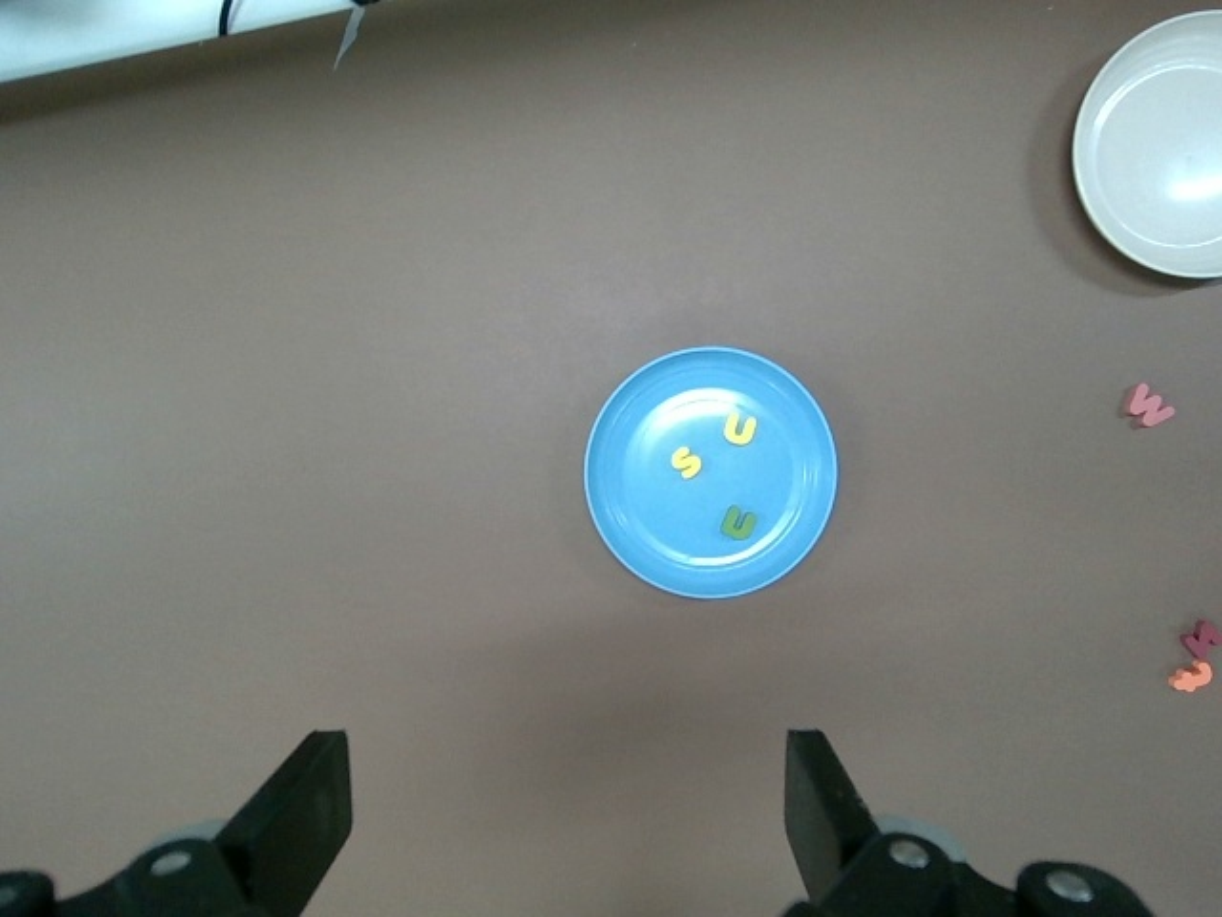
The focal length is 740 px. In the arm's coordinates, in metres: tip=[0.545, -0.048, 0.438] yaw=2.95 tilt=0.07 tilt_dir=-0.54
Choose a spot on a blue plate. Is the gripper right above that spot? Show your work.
Blue plate: at (711, 453)
Where the gripper would land: (638, 507)
Gap right in the image ≈ 0.059 m
Gap up in the image ≈ 0.042 m
Image right, in the arm's axes = (cos(yaw), sin(yaw)) = (cos(2.95), sin(2.95)) = (-0.982, 0.190)
Image up, in the arm's axes = (-sin(yaw), cos(yaw)) = (-0.190, -0.982)
Move = gap right × image right + gap up × image up = 0.059 × (-0.982, 0.190) + 0.042 × (-0.190, -0.982) = (-0.066, -0.030) m
Goal = tip + move = (0.545, -0.048) + (-0.066, -0.030) = (0.479, -0.078) m
Distance to move = √((-0.066)² + (-0.030)²) = 0.072 m
Lined up (within 0.02 m)? 0.072 ≥ 0.02, so no
